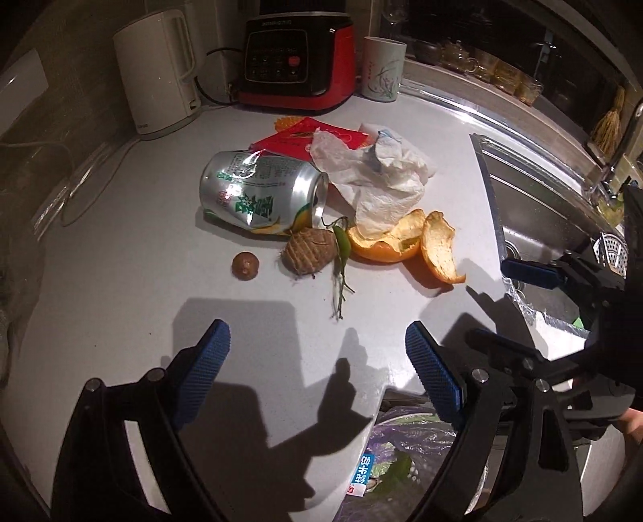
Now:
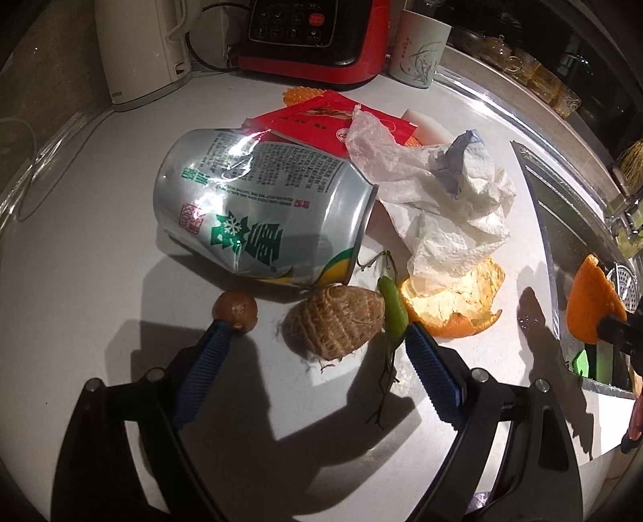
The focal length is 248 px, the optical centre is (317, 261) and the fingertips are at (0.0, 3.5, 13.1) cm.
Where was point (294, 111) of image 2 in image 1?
[281, 135]
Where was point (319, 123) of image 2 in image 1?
[296, 142]
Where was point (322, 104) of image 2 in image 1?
[301, 128]
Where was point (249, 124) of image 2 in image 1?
[253, 146]
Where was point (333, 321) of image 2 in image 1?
[303, 244]
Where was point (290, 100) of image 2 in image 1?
[279, 128]
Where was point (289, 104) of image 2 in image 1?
[279, 130]
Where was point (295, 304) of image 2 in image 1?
[286, 248]
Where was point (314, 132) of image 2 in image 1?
[292, 148]
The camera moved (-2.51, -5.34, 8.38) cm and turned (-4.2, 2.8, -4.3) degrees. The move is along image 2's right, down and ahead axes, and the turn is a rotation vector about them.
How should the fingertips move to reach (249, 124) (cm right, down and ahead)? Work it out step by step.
In image 1: (253, 146)
Lens distortion: too large to triangulate
Depth ≈ 14.0 cm
Right of the camera ≈ -4.4 cm
Down from the camera ≈ -9.0 cm
From the fingertips = (right, down, depth) - fingertips = (-4.4, -9.0, 14.0) - (0.0, 3.5, 13.1) = (-4.4, -12.5, 0.9) cm
Between the fingers? no
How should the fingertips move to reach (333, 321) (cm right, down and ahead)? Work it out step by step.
In image 1: (303, 244)
Lens distortion: small
Without the rotation = (303, 244) rotated by (4.2, -2.8, 4.3) degrees = (293, 224)
Shift in y = 224 - 321 = -97 px
Pixels from centre = 224 - 261 = -37 px
Depth = (focal length * move down - pixels from centre * move ahead) / shift = (248 * (-5.34) - (-37) * 8.38) / (-97) = (-1324.32 - (-310.06)) / (-97) = -1014.26 / (-97) = 10.5 cm
Right of the camera = (x - centre x) * depth / focal length = (333 - 317) * 10.5 / 248 = 0.7 cm
Down from the camera = (y - centre y) * depth / focal length = (321 - 261) * 10.5 / 248 = 2.5 cm
From the fingertips = (right, down, depth) - fingertips = (0.7, 2.5, 10.5) - (0.0, 3.5, 13.1) = (0.7, -1.0, -2.6) cm
Between the fingers? maybe
